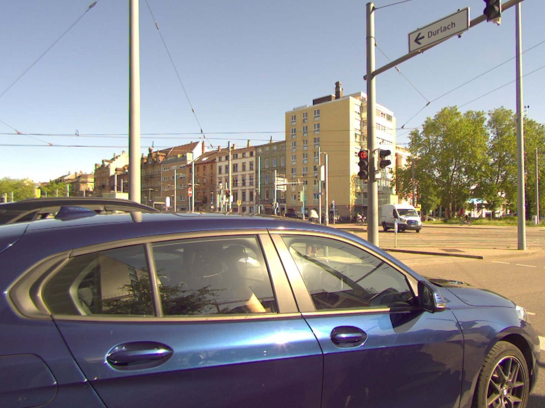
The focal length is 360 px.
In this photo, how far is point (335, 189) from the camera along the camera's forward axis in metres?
69.6

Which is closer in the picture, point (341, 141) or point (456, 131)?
point (456, 131)

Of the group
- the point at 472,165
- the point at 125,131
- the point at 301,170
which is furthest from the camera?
the point at 301,170

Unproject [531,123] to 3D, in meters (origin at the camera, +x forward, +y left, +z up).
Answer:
(70.59, -50.27, 15.00)

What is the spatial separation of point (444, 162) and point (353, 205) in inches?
679

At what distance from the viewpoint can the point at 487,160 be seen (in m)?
69.5

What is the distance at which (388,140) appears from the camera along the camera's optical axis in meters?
78.0

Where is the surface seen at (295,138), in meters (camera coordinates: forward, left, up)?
(76.25, -4.90, 13.08)

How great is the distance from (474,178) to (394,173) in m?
13.5

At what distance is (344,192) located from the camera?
68.3m

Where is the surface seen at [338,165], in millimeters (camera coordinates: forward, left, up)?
(69169, -12552, 7097)

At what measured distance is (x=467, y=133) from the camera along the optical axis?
193ft

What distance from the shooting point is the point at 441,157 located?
63971mm

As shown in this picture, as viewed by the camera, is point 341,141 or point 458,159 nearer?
point 458,159

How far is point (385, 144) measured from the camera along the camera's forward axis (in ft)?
253

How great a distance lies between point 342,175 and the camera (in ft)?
225

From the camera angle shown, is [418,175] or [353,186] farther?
[353,186]

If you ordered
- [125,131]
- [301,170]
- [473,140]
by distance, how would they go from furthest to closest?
[301,170], [473,140], [125,131]

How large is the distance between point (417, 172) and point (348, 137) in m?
13.8

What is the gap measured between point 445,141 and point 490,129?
14.5 metres

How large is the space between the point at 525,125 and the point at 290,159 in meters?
43.4

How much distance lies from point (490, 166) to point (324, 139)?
2880 cm

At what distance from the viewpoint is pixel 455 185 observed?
62.4 m
